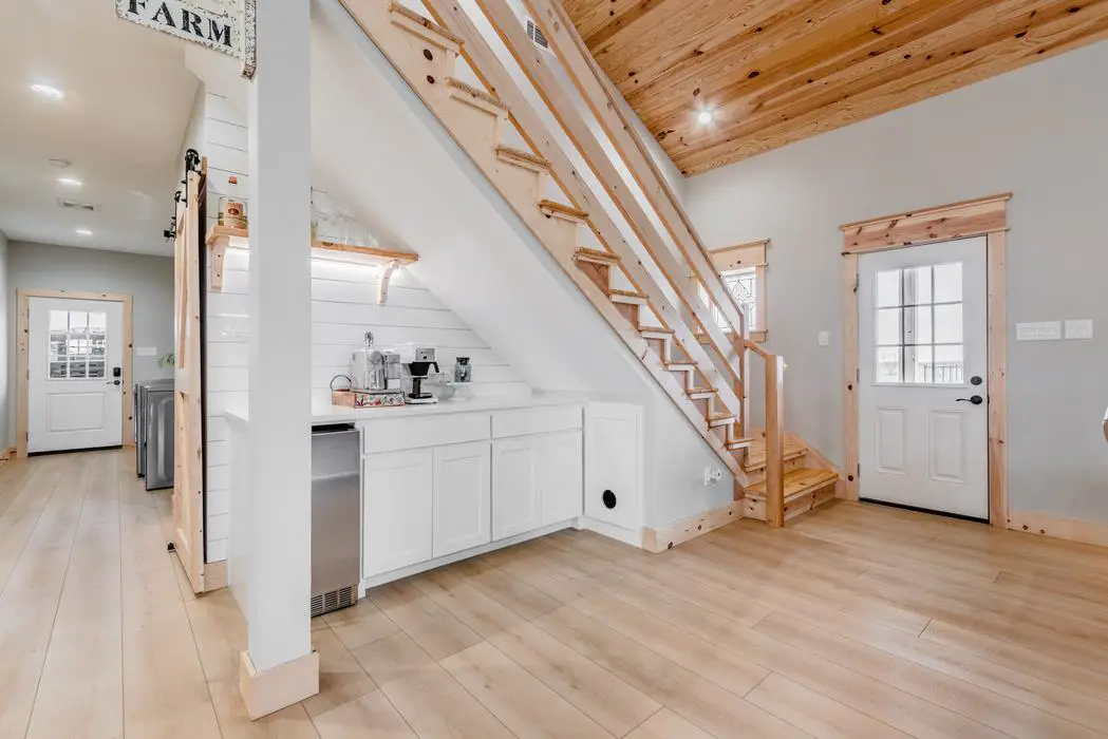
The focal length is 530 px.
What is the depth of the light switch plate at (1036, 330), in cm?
336.1
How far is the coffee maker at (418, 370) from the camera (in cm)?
286.1
